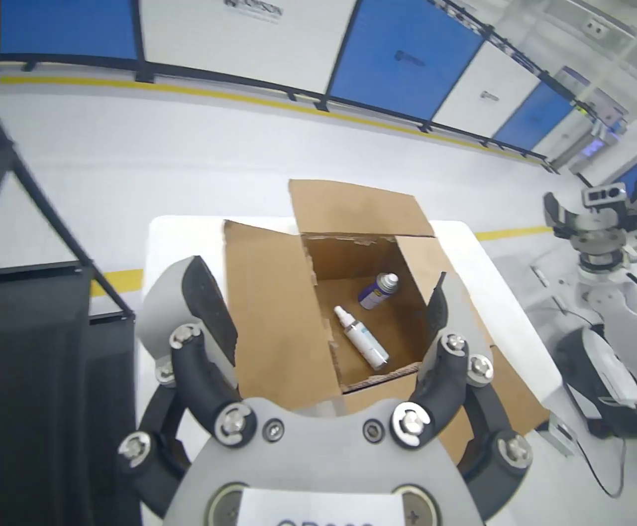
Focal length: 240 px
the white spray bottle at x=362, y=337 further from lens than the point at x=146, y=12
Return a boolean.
False
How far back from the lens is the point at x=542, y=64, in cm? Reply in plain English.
From the viewpoint of this photo, the point at x=542, y=64 is 285.8 cm away.
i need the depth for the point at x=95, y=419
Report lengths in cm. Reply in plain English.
The camera is separated from the point at x=95, y=419 by 64.1 cm.
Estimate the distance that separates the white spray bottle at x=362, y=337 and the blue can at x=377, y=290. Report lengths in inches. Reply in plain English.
The distance separating the white spray bottle at x=362, y=337 and the blue can at x=377, y=290 is roughly 3.7 in.
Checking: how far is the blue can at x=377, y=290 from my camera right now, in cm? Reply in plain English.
The blue can at x=377, y=290 lies at roughly 45.6 cm from the camera.
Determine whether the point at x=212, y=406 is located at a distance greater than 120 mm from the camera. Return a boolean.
False
